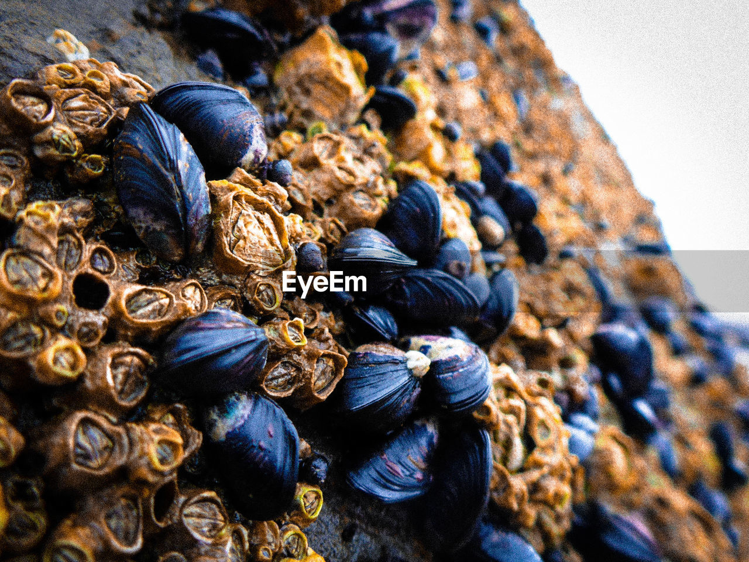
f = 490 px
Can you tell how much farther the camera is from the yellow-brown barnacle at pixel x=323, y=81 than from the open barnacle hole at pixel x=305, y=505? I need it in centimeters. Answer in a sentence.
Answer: My estimate is 3.7 centimetres.
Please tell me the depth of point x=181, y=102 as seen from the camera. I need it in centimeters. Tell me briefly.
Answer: 7.4 centimetres.
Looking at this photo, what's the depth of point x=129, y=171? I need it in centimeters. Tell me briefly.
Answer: 6.6 centimetres from the camera.
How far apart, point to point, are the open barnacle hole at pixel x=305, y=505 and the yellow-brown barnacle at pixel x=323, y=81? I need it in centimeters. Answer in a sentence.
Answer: That's roughly 8.5 centimetres.
